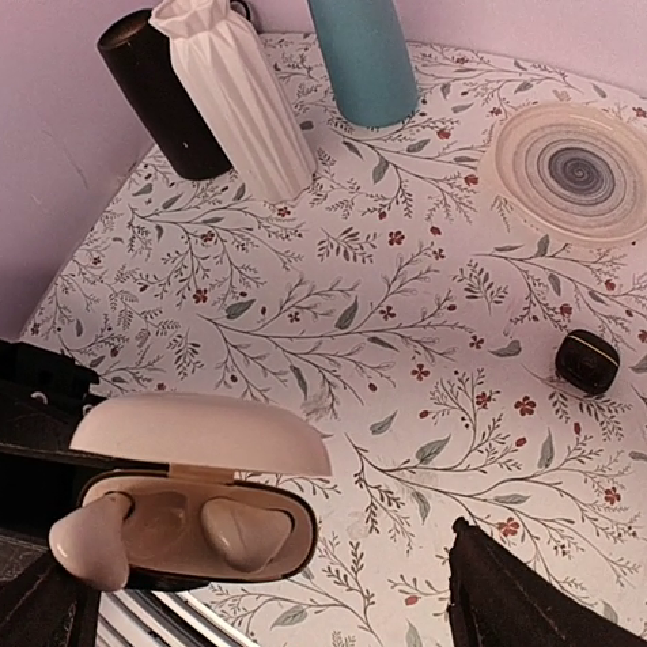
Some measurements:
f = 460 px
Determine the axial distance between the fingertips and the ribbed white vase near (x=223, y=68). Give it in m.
Approx. 0.335 m

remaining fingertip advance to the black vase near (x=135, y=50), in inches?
Approx. 15.7 in

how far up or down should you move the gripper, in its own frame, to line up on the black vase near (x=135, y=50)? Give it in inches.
Up 6.4 in

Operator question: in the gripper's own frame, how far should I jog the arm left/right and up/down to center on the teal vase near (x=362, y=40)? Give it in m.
Right 0.094 m, up 0.172 m

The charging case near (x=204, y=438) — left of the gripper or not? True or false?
True

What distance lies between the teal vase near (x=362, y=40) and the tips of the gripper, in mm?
Approx. 447 mm

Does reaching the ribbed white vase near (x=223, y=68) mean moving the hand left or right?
Left

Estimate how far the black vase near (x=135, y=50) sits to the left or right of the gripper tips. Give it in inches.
Left 5.0 in

